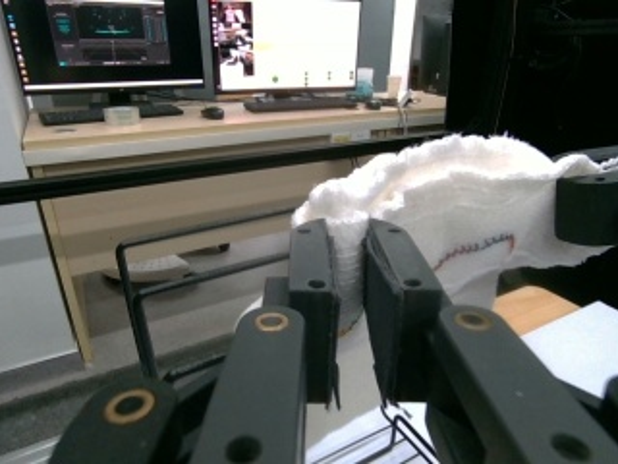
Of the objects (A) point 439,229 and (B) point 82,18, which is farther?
(B) point 82,18

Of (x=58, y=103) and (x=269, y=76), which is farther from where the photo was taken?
(x=269, y=76)

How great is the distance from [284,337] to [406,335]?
2.3cm

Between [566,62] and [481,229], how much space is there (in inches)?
58.34

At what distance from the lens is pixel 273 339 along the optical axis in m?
0.066

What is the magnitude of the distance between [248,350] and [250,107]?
61.50 inches

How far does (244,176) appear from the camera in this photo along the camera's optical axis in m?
1.426

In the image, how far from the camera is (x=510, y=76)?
1332mm

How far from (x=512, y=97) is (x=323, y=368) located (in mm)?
1524

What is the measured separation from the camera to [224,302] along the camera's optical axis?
173.8 cm

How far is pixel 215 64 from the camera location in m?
1.562

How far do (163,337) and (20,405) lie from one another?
1.522 ft

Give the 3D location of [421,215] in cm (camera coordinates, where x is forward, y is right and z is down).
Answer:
(13.0, 3.5, -0.5)

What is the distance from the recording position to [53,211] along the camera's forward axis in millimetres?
1155

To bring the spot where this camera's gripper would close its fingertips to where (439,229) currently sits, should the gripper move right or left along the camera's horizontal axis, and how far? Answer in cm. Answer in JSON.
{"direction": "right", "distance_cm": 3.3}

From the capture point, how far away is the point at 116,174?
2.939 ft

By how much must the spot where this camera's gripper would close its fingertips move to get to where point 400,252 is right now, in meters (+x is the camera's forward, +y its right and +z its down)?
(-0.023, 0.012, -0.003)

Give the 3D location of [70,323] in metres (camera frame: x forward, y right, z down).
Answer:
(1.288, -0.744, 0.287)

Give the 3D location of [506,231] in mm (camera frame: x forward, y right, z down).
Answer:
(138, 65, 0)

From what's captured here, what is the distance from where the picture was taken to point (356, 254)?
11.0 centimetres

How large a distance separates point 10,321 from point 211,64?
3.562ft

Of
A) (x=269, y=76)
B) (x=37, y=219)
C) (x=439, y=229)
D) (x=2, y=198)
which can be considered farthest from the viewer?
(x=269, y=76)

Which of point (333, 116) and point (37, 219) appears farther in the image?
point (333, 116)

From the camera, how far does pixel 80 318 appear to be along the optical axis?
4.243ft

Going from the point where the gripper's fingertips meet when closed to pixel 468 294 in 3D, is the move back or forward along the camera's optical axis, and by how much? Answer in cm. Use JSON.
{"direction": "forward", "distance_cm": 2.3}

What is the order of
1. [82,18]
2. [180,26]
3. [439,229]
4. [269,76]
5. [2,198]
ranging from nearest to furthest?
[439,229] < [2,198] < [82,18] < [180,26] < [269,76]

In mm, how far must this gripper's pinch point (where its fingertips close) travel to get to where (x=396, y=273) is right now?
34
